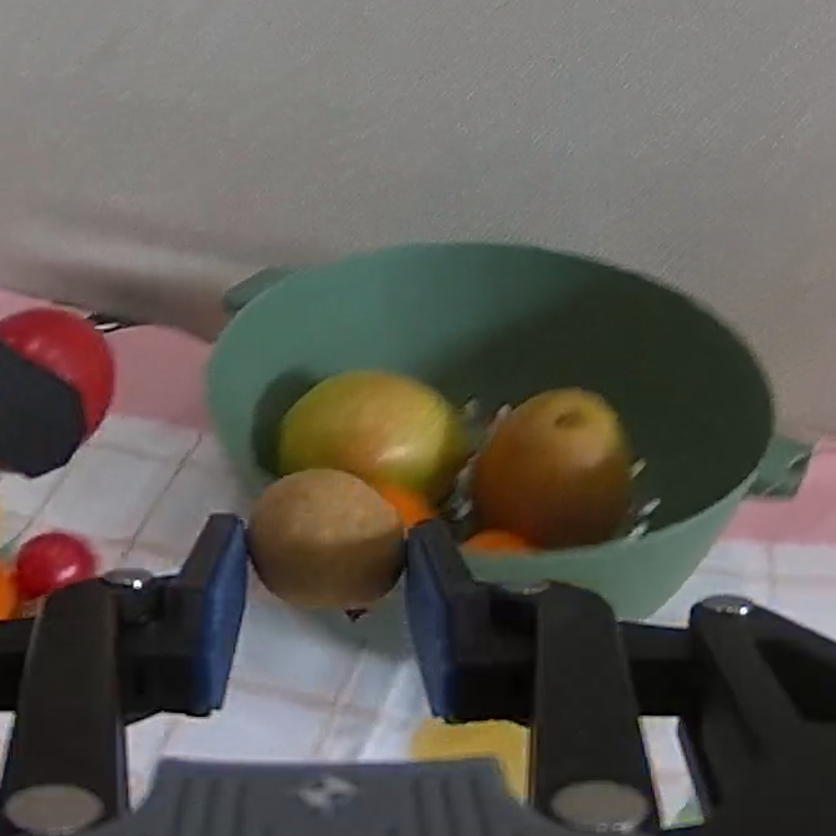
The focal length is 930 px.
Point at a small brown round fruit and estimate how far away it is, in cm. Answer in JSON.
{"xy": [326, 540], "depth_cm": 14.2}
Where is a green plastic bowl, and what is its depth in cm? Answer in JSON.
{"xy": [491, 322], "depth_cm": 39.9}
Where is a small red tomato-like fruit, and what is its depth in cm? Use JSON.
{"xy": [49, 552], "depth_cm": 31.1}
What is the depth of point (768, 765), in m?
0.06
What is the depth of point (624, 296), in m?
0.37
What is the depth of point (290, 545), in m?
0.14
